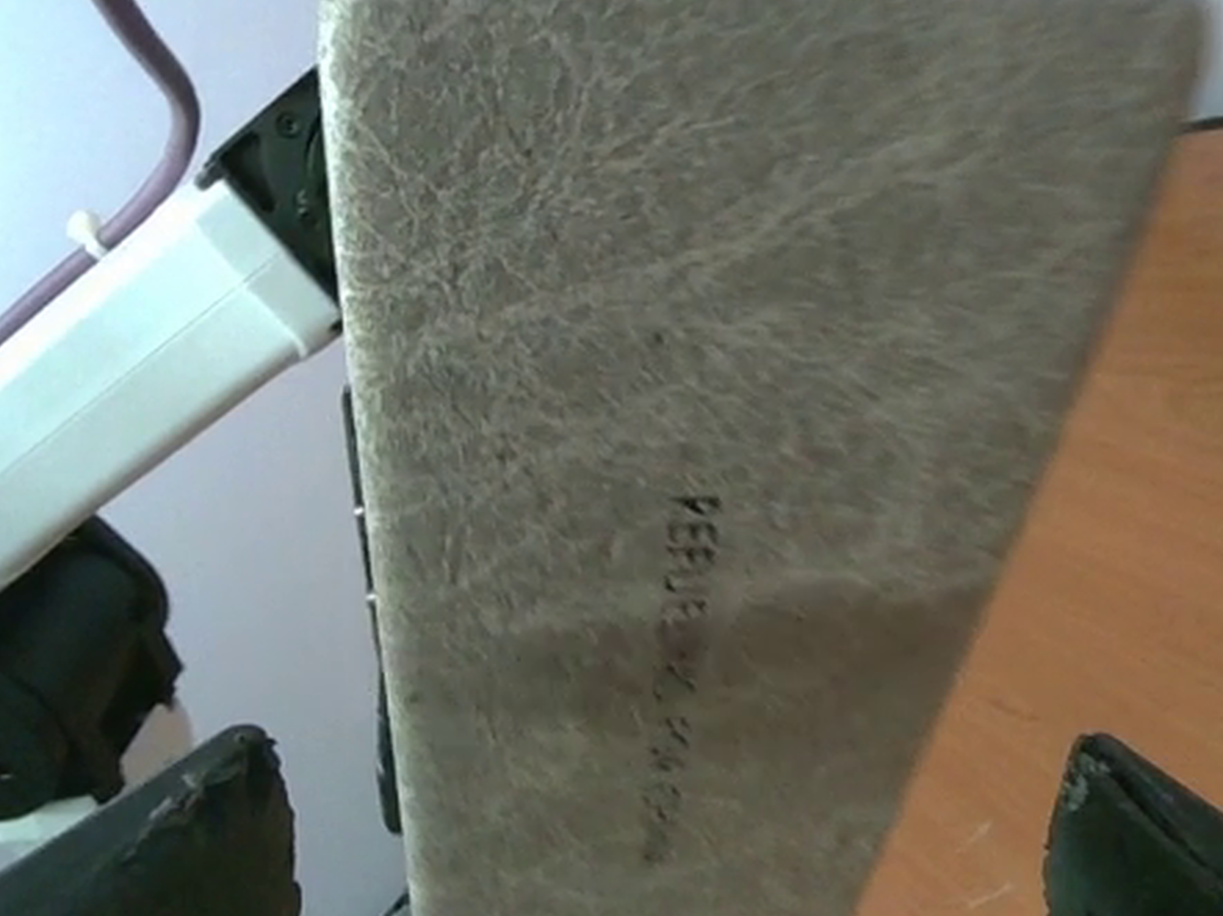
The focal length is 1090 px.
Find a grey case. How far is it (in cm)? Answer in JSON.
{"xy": [748, 150], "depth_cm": 7.9}
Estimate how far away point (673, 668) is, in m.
0.12
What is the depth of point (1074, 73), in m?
0.08
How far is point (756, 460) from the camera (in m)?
0.10
